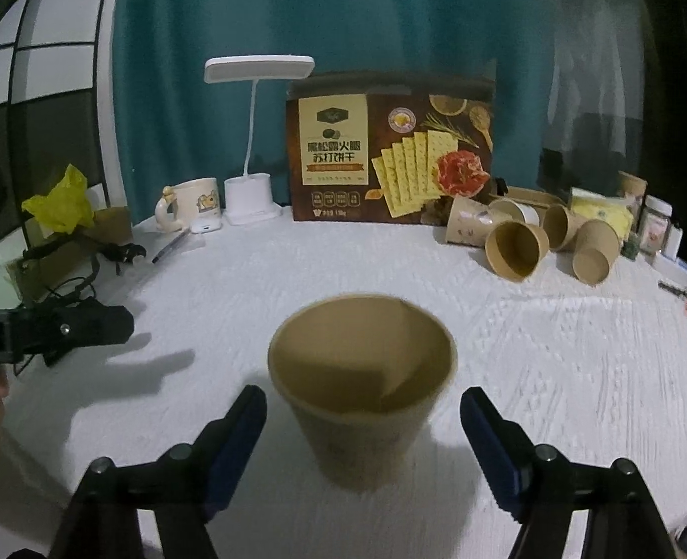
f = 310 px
The depth of pixel (567, 331) minus the depth of pixel (412, 389) comes out to 8.5 cm.
Pixel (579, 457) sits 12.4 cm from the camera.
From the lens, pixel (128, 232) is about 49.1 cm away.
From the viewpoint, pixel (357, 340) is farther than pixel (313, 422) by approximately 5.4 cm.
Looking through the camera, pixel (466, 239) is about 38.8 cm away.
Pixel (579, 457) and pixel (412, 389) sit about 12.5 cm from each other.
